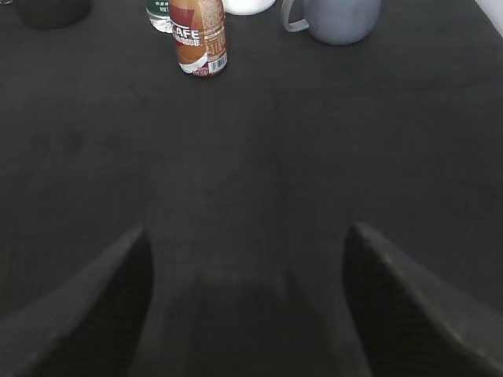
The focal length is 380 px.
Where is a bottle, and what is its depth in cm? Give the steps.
Pixel: (198, 20)
Opposite edges: (175, 39), (225, 36)
Apparent size = sqrt((225 - 175)^2 + (39 - 36)^2) = 50 px
Real size ≈ 4.5 cm
Depth = focal length * real size / apparent size = 380 * 4.5 / 50 = 34.2 cm
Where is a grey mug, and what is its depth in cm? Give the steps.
Pixel: (334, 21)
Opposite edges: (282, 22), (376, 22)
Apparent size = 376 - 282 = 94 px
Real size ≈ 9.4 cm
Depth = focal length * real size / apparent size = 380 * 9.4 / 94 = 38.0 cm
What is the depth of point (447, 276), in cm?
24.2
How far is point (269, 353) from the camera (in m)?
0.218
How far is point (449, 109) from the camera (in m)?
0.332
